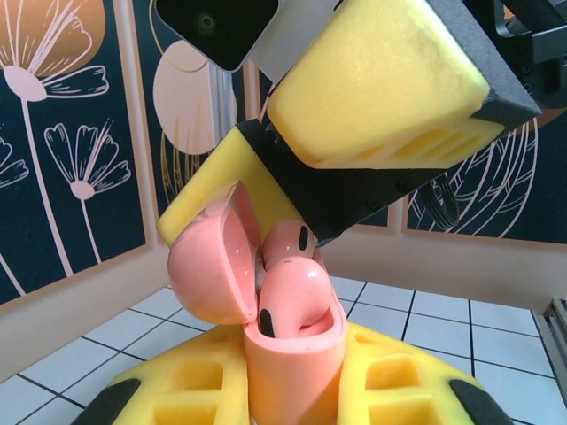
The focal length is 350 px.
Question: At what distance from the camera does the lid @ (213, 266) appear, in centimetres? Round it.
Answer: 6cm.

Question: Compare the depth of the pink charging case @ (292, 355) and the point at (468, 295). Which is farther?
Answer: The point at (468, 295).

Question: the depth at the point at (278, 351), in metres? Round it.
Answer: 0.06m.

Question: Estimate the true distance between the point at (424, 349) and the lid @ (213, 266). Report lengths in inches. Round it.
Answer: 22in.

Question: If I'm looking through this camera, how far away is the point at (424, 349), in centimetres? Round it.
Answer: 54cm.

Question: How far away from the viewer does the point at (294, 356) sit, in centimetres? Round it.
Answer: 6cm.

